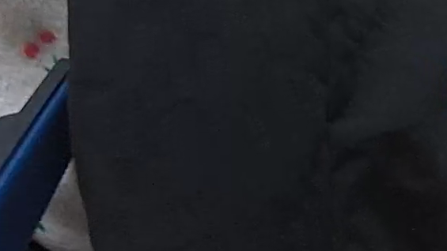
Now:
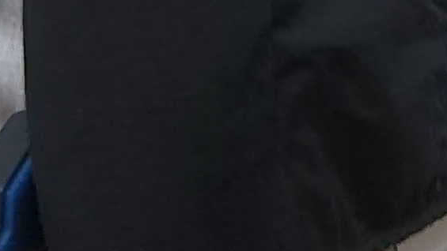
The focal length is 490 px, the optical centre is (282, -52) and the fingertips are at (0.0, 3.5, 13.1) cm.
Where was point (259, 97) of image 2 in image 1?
[315, 203]
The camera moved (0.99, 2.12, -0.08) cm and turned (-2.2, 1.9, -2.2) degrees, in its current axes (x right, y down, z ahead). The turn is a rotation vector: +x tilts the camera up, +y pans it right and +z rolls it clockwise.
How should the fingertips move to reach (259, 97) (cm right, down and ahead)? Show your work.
Match in image 1: (315, 203)
Lens distortion: too large to triangulate
Depth ≈ 12.8 cm
Right of the camera = (x − centre x) × depth / focal length = (259 − 282) × 12.8 / 490 = -0.6 cm
Down from the camera = (y − centre y) × depth / focal length = (97 − (-52)) × 12.8 / 490 = 3.9 cm
From the fingertips = (right, down, depth) − fingertips = (-0.6, 3.9, 12.8) − (0.0, 3.5, 13.1) = (-0.6, 0.4, -0.3) cm
Would the fingertips close on that exact spot? yes
